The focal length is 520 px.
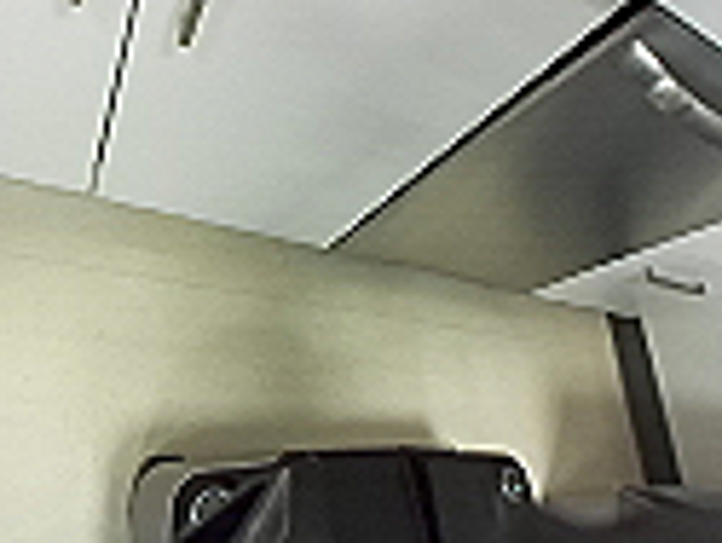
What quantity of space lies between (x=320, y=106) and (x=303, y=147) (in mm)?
95

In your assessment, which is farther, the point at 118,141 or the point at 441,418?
the point at 441,418

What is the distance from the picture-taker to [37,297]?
897 mm

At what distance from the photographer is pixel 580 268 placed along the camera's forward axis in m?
1.25

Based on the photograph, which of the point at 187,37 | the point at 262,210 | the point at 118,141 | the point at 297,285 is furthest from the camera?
the point at 297,285

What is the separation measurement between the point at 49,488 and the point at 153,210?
1.728 feet

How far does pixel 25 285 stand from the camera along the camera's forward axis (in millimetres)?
893

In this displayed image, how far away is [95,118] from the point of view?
28.95 inches

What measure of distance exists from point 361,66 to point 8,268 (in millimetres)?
691

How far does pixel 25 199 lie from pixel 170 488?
608mm

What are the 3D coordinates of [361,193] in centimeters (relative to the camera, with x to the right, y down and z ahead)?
(0.0, -13.9, 93.6)

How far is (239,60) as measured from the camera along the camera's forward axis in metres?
0.65

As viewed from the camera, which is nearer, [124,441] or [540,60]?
[540,60]

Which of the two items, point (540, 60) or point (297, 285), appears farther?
point (297, 285)

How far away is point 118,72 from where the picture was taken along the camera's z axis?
0.66m

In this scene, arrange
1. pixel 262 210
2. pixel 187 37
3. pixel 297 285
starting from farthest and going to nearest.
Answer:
pixel 297 285
pixel 262 210
pixel 187 37

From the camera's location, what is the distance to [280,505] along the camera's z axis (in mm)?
128

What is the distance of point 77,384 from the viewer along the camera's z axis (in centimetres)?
88.5

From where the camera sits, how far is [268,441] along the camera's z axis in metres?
1.02

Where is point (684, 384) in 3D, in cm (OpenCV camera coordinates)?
(91.9, 32.1, 149.3)

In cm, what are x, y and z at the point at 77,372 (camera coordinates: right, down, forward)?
(-48.3, 17.3, 89.1)

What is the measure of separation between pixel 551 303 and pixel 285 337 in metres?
0.91

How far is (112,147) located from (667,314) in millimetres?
1529
